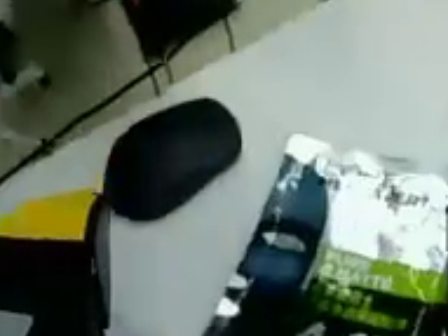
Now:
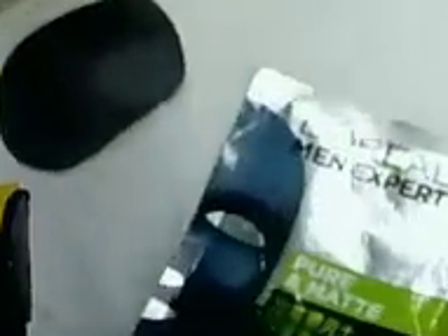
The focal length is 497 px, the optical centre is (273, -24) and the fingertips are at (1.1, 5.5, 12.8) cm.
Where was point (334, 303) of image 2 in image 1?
[357, 281]
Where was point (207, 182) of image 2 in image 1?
[260, 216]
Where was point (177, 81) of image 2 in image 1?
[236, 150]
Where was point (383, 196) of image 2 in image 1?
[384, 206]
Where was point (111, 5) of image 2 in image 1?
[187, 101]
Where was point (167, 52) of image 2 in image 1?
[228, 130]
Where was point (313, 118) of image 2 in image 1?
[331, 163]
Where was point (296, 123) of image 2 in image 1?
[320, 167]
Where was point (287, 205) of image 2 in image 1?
[318, 220]
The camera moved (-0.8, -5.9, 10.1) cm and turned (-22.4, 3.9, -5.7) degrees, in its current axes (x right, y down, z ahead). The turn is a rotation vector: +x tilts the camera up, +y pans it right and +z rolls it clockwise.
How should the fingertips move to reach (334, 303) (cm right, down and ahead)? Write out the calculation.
In image 1: (357, 281)
Lens distortion: noticeable, but triangulation still works here
With the camera's turn undone = (357, 281) rotated by (22.4, -3.9, 5.7) degrees = (296, 59)
Shift in y = 59 - 303 = -244 px
Pixels from centre = 59 - (-24) = 83 px
Depth = (focal length * move down - pixels from centre * move ahead) / shift = (497 * (-5.9) - 83 * 10.1) / (-244) = (-2932.3 - 838.3) / (-244) = -3770.6 / (-244) = 15.5 cm
Right of the camera ≈ 2.2 cm
Down from the camera ≈ 12.2 cm
From the fingertips = (right, down, depth) - fingertips = (2.2, 12.2, 15.5) - (1.1, 5.5, 12.8) = (1.1, 6.7, 2.7) cm
Would closing now pinch that exact spot? no
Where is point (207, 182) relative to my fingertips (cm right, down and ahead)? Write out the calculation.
In image 1: (260, 216)
Lens distortion: noticeable, but triangulation still works here
With the camera's turn undone = (260, 216) rotated by (22.4, -3.9, 5.7) degrees = (216, 2)
Shift in y = 2 - 182 = -180 px
Pixels from centre = 2 - (-24) = 26 px
Depth = (focal length * move down - pixels from centre * move ahead) / shift = (497 * (-5.9) - 26 * 10.1) / (-180) = (-2932.3 - 262.6) / (-180) = -3194.9 / (-180) = 17.7 cm
Right of the camera ≈ -2.5 cm
Down from the camera ≈ 7.8 cm
From the fingertips = (right, down, depth) - fingertips = (-2.5, 7.8, 17.7) - (1.1, 5.5, 12.8) = (-3.6, 2.3, 4.9) cm
Would closing now pinch that exact spot? no
